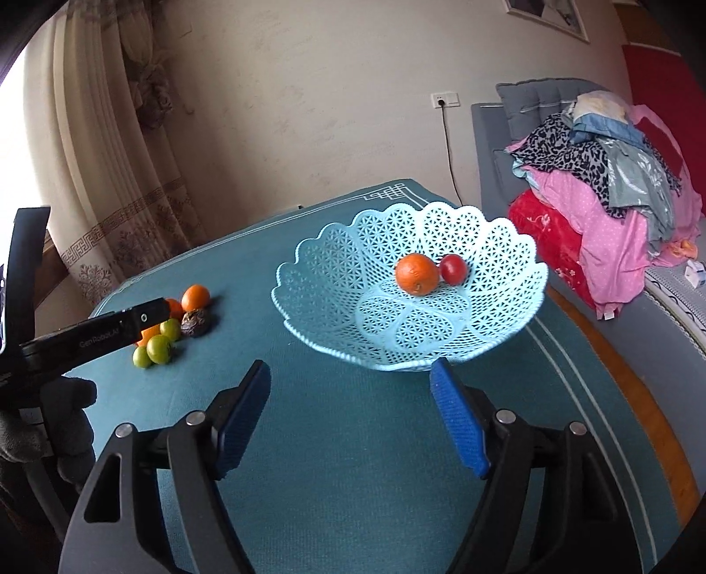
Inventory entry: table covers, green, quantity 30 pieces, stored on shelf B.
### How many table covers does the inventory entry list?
The entry lists 30 pieces.

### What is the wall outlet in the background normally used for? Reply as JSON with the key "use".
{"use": "supplying electricity to plugged-in devices"}

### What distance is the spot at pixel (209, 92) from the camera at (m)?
It's 0.996 metres away.

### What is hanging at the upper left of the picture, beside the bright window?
It is a long beige curtain with a patterned band.

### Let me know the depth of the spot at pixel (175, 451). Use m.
Somewhere near 0.053 metres.

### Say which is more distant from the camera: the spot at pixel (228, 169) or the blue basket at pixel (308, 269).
The spot at pixel (228, 169), by depth.

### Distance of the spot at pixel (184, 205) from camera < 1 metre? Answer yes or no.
No

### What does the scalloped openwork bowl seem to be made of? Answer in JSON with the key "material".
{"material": "plastic"}

